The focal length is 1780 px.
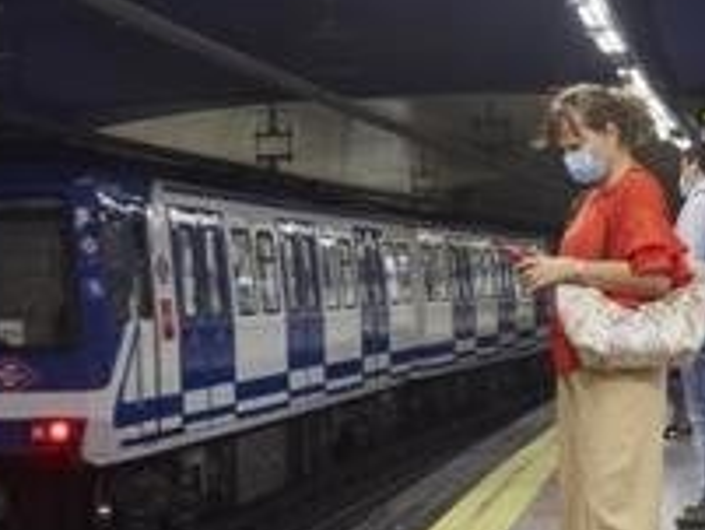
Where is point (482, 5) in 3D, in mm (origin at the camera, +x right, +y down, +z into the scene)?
(1357, -2727, 18693)

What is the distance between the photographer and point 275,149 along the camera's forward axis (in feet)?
91.9

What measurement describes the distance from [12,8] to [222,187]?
6.06m

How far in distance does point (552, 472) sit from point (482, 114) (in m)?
19.9

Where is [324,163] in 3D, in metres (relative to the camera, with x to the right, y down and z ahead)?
(-0.46, -1.75, 30.99)

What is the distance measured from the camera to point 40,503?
10459mm

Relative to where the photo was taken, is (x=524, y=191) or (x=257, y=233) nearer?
(x=257, y=233)

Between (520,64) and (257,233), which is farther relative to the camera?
(520,64)

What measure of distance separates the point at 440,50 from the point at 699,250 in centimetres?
1477

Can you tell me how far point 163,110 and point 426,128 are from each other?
505 cm

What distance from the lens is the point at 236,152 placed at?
29.2 metres

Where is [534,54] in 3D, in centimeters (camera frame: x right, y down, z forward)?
(237, -276, 2321)

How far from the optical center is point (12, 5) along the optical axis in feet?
57.0

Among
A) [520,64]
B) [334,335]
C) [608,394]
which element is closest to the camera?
[608,394]

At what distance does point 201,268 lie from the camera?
1163 centimetres

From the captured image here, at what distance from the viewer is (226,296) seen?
12.1 meters

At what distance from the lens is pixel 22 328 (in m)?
10.3

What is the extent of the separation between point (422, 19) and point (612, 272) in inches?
598

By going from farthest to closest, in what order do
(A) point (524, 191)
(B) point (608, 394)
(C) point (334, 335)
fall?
1. (A) point (524, 191)
2. (C) point (334, 335)
3. (B) point (608, 394)

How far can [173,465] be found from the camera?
38.2 feet

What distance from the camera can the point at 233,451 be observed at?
495 inches

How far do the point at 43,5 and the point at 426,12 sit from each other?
410cm
